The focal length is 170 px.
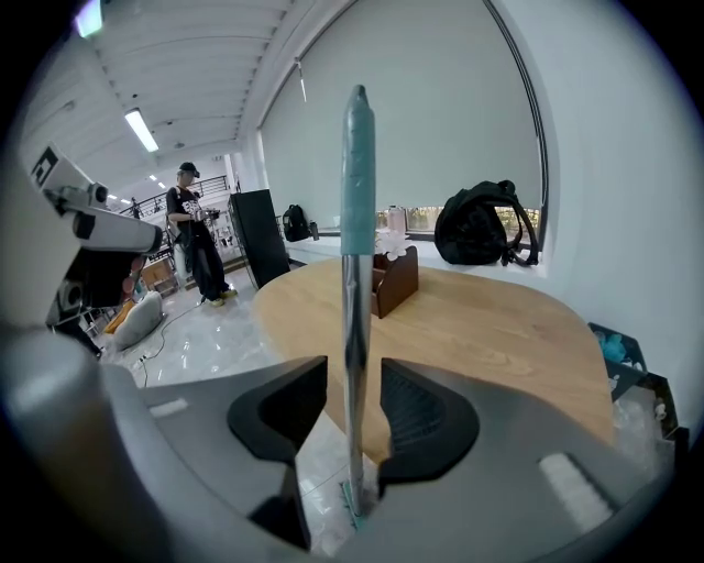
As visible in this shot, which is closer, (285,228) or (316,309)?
(316,309)

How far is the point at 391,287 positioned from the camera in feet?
1.10

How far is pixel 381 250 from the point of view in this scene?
1.281ft

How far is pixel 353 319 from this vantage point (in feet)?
0.28

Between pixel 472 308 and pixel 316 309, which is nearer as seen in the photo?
pixel 472 308

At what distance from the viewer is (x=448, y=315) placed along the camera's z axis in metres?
0.31

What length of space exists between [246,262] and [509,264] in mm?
2138

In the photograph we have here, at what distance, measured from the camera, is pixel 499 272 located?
560 mm

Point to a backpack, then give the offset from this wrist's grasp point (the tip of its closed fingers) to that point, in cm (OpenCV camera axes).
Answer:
(480, 225), offset (49.0, -25.7, 42.8)

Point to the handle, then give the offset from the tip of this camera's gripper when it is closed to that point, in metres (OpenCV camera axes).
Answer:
[355,275], offset (0.008, -0.055, -0.027)

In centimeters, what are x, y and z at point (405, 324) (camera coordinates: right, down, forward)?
(10.0, 8.9, 31.1)

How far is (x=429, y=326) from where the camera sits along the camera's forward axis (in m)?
0.29

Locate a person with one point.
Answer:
(196,247)

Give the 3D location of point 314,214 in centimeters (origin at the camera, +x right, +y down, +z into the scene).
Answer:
(-49.5, -79.6, 196.0)

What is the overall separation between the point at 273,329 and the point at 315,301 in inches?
5.32

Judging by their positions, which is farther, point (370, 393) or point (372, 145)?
point (370, 393)

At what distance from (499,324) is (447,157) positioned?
0.90 meters

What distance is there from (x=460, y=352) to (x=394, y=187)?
1.09m

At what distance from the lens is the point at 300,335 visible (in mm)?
336

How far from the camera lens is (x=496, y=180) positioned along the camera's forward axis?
0.59 metres
